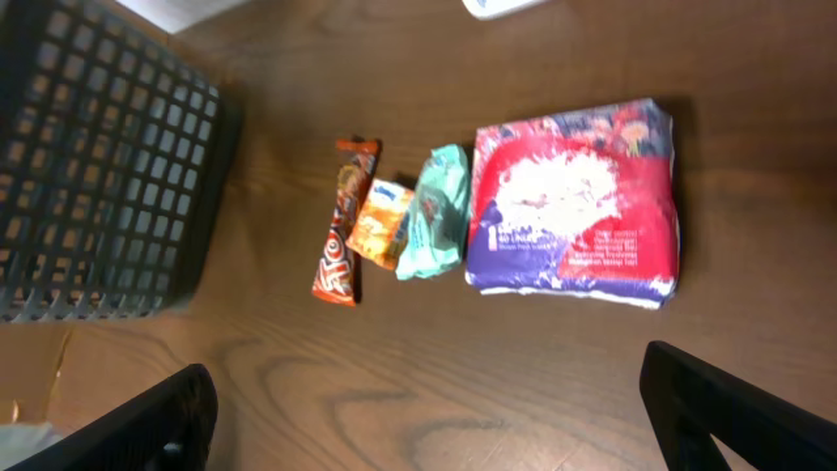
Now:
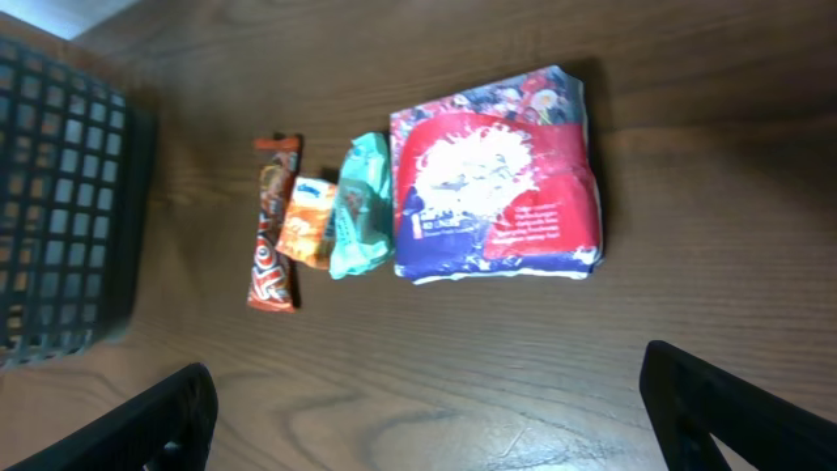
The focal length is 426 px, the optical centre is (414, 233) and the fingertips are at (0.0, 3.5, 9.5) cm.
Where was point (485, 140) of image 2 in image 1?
[571, 164]
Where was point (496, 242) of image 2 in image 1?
[571, 262]
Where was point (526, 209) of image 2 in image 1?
[606, 234]
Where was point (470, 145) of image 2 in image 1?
[554, 167]
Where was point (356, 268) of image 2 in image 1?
[423, 272]
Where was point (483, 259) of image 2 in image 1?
[556, 277]
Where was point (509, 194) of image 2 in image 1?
[590, 217]
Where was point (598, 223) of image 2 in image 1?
[676, 256]
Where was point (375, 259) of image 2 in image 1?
[445, 265]
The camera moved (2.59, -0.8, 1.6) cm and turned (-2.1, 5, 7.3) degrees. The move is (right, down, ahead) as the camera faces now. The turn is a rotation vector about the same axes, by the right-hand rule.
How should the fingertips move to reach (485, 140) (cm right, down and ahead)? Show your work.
In image 1: (571, 164)
Lens distortion: small
Corrected for the turn = (571, 164) rotated by (2.1, -5, -7.3) degrees = (520, 133)
Shift in x = 520 - 485 = 35 px
Pixels from centre = 520 - 414 = 106 px
Depth = (focal length · move right - pixels from centre · move ahead) / shift = (426 · 2.59 - 106 · 1.6) / 35 = (1103.34 - 169.6) / 35 = 933.74 / 35 = 26.7 cm
Right of the camera = (x - centre x) · depth / focal length = (485 - 414) · 26.7 / 426 = 4.5 cm
Down from the camera = (y - centre y) · depth / focal length = (140 - 233) · 26.7 / 426 = -5.8 cm
From the fingertips = (right, down, depth) - fingertips = (4.5, -5.8, 26.7) - (0.0, 3.5, 9.5) = (4.5, -9.3, 17.2) cm
Between the fingers? no
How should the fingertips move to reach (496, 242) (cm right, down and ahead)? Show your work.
In image 1: (571, 262)
Lens distortion: small
Corrected for the turn = (571, 262) rotated by (2.1, -5, -7.3) degrees = (531, 229)
Shift in x = 531 - 496 = 35 px
Pixels from centre = 531 - 414 = 117 px
Depth = (focal length · move right - pixels from centre · move ahead) / shift = (426 · 2.59 - 117 · 1.6) / 35 = (1103.34 - 187.2) / 35 = 916.14 / 35 = 26.2 cm
Right of the camera = (x - centre x) · depth / focal length = (496 - 414) · 26.2 / 426 = 5.0 cm
Down from the camera = (y - centre y) · depth / focal length = (242 - 233) · 26.2 / 426 = 0.6 cm
From the fingertips = (right, down, depth) - fingertips = (5.0, 0.6, 26.2) - (0.0, 3.5, 9.5) = (5.0, -2.9, 16.7) cm
Between the fingers? no
